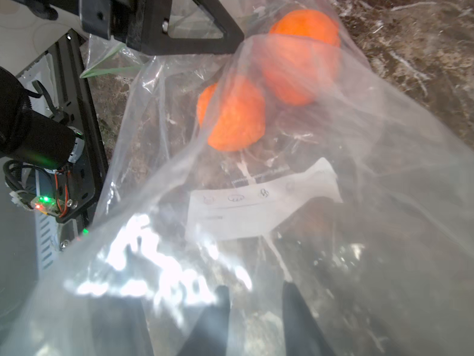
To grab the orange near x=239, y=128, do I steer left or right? Left
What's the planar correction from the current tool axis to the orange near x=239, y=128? Left 16 mm; up 46 mm
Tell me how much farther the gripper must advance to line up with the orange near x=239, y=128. Around 113 mm
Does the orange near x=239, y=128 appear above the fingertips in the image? Yes
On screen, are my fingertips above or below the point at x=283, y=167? Below
